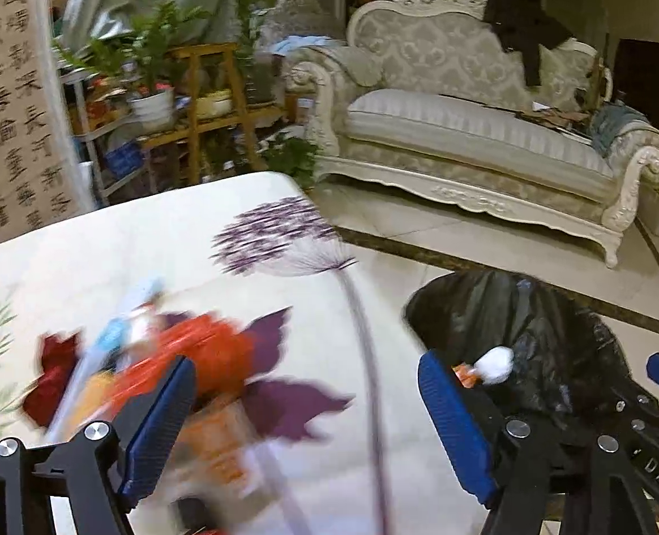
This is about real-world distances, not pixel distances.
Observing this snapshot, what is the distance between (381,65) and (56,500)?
2178 millimetres

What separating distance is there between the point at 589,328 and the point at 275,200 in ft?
1.322

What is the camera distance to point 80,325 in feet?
0.711

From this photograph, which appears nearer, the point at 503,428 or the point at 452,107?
the point at 503,428

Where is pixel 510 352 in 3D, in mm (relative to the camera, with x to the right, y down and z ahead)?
(222, 102, 373)

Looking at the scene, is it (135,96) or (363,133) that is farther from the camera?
(363,133)

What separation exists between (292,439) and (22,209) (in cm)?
101.6

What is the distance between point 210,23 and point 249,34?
41.8cm

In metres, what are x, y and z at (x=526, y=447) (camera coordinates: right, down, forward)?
(0.048, 0.042, 0.065)

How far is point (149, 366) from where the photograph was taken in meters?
0.144

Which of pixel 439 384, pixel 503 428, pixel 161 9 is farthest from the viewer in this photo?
pixel 161 9

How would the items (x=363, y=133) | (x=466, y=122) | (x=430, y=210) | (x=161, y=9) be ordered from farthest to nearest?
(x=430, y=210), (x=363, y=133), (x=466, y=122), (x=161, y=9)

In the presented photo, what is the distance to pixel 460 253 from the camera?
53.09 inches

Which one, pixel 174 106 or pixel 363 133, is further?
pixel 363 133

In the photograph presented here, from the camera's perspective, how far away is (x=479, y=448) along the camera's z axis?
0.069 meters

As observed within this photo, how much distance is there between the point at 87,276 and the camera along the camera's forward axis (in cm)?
26.0

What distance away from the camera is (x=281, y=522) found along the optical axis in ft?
0.428

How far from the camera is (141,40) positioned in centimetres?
82.7

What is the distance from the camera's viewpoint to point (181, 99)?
1.041m

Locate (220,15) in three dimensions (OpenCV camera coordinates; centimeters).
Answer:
(-48.5, -118.4, 125.0)

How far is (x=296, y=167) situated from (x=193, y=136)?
47.5 cm

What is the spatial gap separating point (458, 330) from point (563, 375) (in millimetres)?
156

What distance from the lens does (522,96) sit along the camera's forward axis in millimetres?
1558
